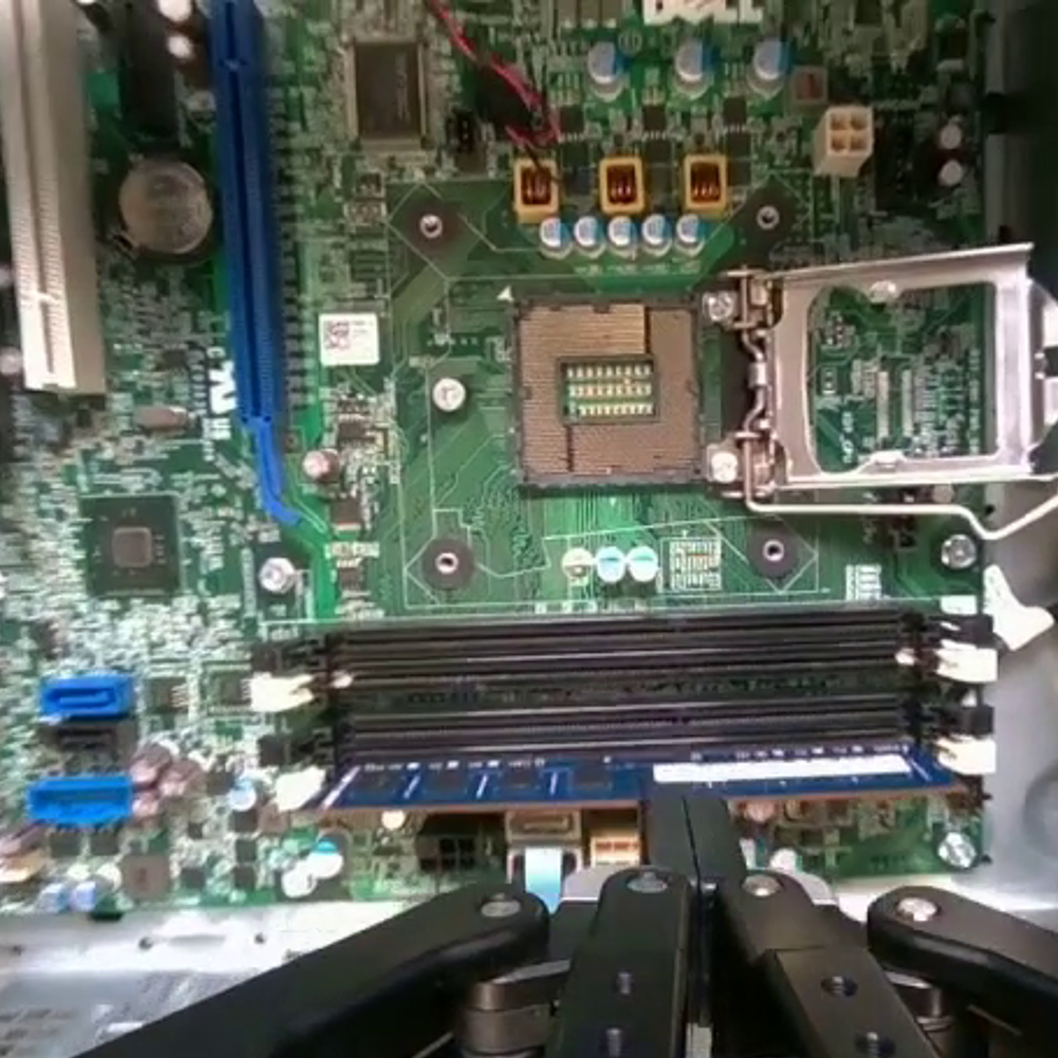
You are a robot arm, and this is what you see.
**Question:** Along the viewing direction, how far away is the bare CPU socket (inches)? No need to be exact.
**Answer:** 8 inches.

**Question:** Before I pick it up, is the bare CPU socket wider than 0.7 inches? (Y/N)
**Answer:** Y.

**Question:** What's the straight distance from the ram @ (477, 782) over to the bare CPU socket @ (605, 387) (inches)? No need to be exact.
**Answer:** 4 inches.

